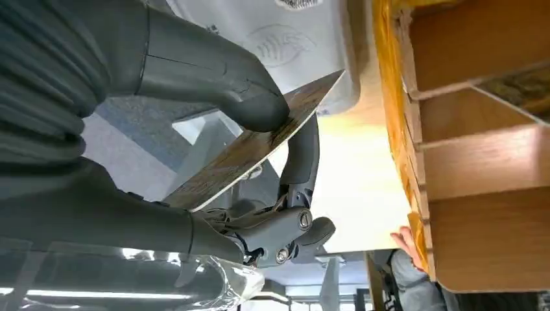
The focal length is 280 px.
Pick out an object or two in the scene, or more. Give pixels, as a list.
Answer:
- card [253, 146]

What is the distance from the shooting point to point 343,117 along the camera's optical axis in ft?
0.84

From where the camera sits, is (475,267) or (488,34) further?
(475,267)

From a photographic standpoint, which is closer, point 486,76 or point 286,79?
point 486,76

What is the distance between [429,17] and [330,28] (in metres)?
0.05

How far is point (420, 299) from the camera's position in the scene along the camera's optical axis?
64.3 cm

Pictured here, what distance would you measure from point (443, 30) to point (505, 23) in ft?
0.08

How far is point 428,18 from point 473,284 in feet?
0.52

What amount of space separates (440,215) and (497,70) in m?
0.12

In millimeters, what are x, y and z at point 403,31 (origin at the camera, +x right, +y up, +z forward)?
(49, 48, 106)

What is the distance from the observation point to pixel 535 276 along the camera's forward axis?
0.16m

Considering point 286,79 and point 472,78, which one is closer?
point 472,78

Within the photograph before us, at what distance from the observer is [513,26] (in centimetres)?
11.9

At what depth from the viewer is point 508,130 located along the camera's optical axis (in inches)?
4.73

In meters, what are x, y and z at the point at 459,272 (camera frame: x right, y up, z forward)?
(0.118, -0.074, 0.178)

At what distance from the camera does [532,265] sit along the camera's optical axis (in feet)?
0.55

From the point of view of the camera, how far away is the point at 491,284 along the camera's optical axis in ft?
0.55

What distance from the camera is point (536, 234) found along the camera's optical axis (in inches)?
6.83
